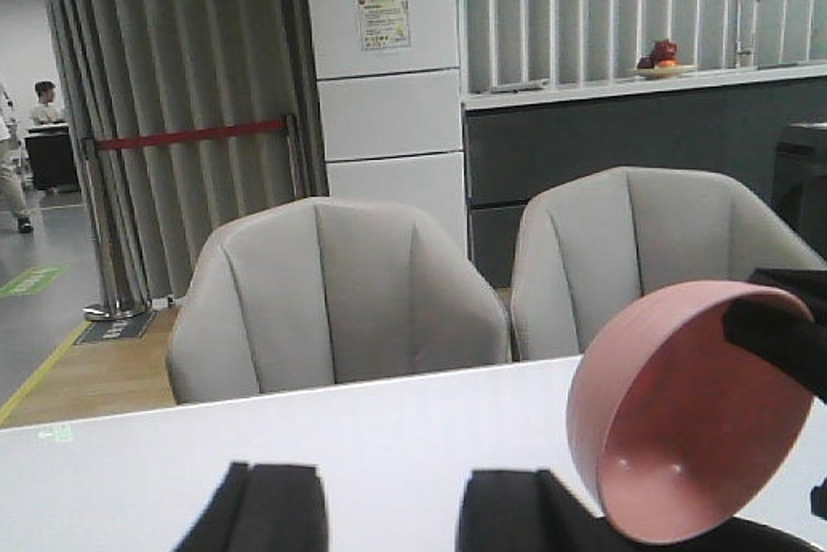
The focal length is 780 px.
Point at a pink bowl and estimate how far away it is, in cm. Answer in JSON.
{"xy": [683, 420], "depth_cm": 41.1}
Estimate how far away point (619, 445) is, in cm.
40.1
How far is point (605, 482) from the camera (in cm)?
38.3
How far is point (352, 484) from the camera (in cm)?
71.3
